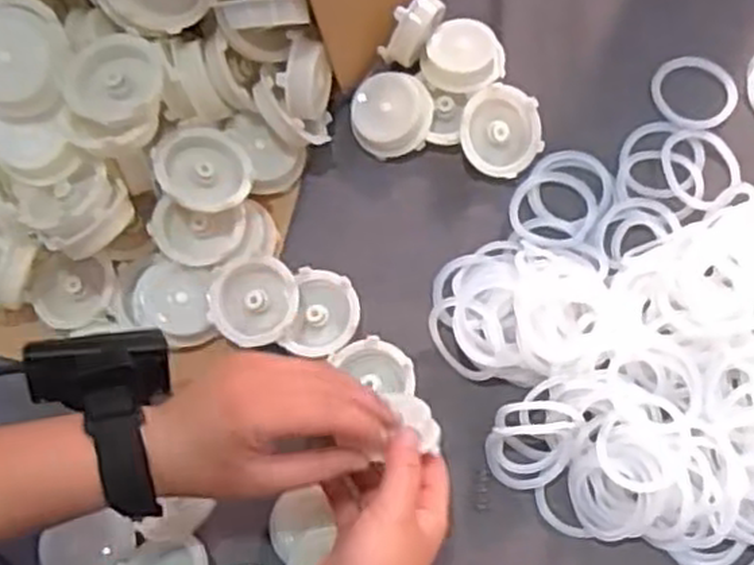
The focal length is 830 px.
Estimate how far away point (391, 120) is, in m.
0.556
